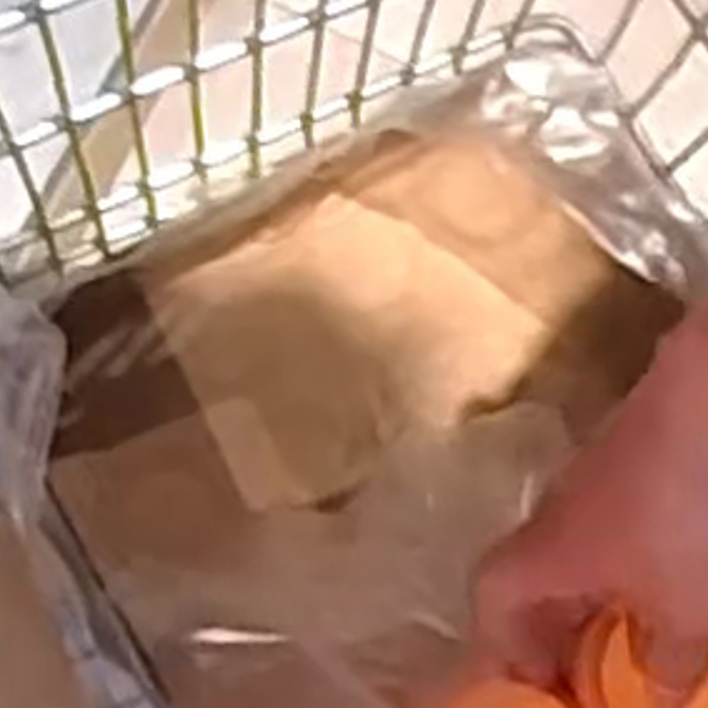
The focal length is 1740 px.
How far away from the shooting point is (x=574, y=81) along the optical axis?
65.6cm

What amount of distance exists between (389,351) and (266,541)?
0.324 feet

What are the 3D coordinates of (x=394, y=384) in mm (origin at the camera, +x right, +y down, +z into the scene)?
(17, 13, 757)

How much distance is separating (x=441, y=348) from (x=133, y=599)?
7.83 inches

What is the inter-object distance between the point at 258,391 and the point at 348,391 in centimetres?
3.9

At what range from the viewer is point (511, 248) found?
2.530ft

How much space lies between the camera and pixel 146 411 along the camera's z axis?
0.74 m

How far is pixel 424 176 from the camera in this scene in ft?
2.51

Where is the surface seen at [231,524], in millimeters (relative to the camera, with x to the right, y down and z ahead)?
(-51, 70, 731)

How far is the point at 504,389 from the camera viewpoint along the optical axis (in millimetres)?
759

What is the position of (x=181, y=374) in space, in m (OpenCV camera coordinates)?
(-0.074, 0.009, 0.747)

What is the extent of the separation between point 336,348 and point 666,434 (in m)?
0.28

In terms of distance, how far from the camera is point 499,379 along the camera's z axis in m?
0.76

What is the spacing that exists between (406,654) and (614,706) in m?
0.07

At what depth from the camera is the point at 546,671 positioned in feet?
2.05

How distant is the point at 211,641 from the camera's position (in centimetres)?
59.9

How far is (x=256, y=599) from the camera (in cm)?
63.7

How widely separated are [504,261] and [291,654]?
0.23 metres
